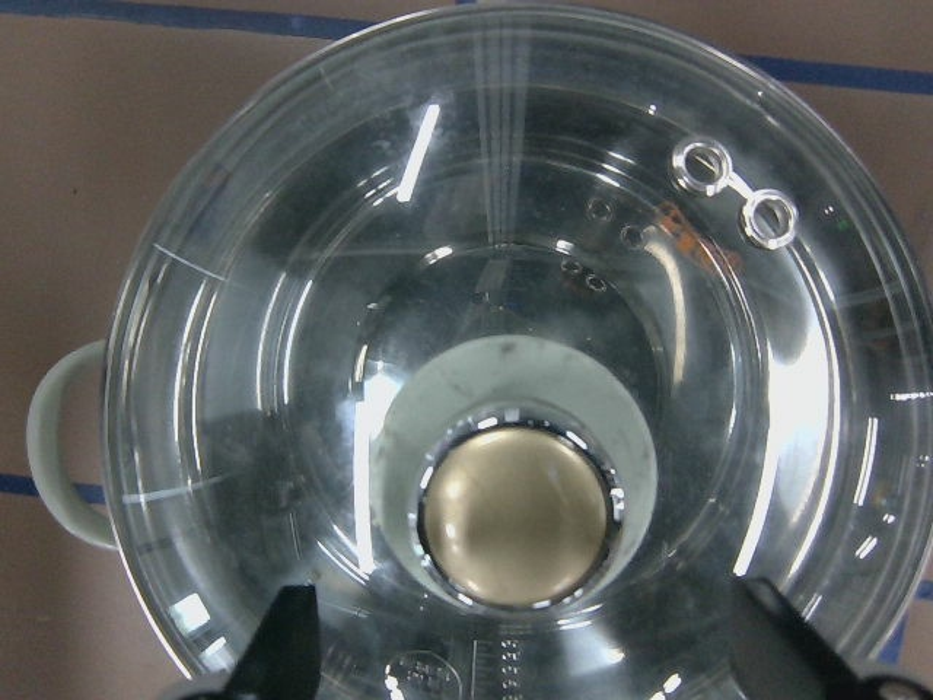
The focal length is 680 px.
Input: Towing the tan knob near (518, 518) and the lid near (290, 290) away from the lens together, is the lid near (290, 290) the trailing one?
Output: no
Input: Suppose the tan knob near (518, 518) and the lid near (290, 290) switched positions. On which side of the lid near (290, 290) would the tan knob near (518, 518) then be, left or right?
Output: left
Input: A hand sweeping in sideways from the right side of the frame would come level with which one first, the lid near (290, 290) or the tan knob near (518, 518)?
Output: the tan knob
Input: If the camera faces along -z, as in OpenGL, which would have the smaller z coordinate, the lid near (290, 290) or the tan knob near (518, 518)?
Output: the lid
